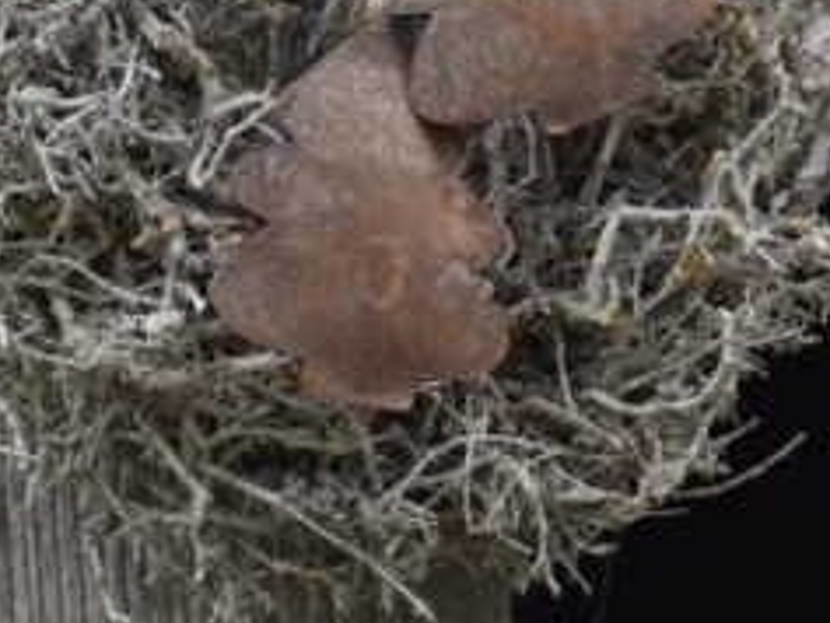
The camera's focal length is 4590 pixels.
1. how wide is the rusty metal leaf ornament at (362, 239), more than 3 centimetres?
Yes.
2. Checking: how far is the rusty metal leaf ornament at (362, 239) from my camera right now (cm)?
That's 106.1 centimetres.
